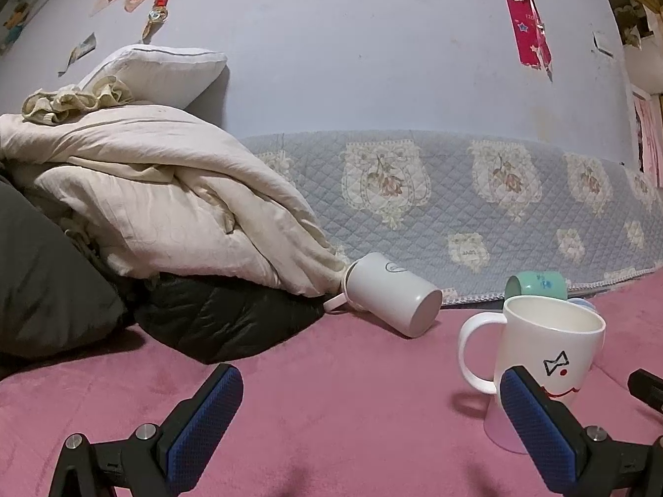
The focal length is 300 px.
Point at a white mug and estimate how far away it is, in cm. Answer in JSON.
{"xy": [377, 286], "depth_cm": 39.4}
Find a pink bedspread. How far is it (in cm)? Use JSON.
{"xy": [355, 469], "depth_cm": 17.0}
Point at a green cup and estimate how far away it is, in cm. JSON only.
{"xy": [540, 284], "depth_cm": 43.9}
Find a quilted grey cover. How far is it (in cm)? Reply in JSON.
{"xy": [468, 212], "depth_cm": 62.9}
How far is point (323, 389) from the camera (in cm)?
26.2
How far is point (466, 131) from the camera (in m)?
0.696
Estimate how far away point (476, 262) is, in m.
0.607
